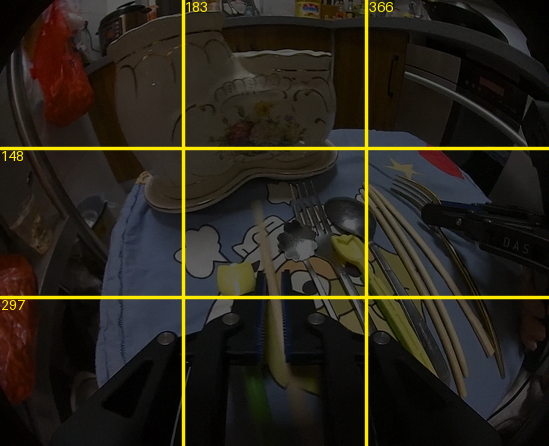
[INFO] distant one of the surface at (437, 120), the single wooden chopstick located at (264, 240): The surface at (437, 120)
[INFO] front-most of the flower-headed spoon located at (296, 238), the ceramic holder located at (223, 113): The ceramic holder
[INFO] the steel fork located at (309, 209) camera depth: 16.9 cm
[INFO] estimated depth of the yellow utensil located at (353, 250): 14.0 cm
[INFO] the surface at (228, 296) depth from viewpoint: 12.1 cm
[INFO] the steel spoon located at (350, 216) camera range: 16.1 cm
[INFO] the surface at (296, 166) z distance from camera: 17.0 cm
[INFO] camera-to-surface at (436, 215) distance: 13.5 cm
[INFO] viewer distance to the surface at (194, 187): 14.6 cm
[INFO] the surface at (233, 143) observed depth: 13.5 cm
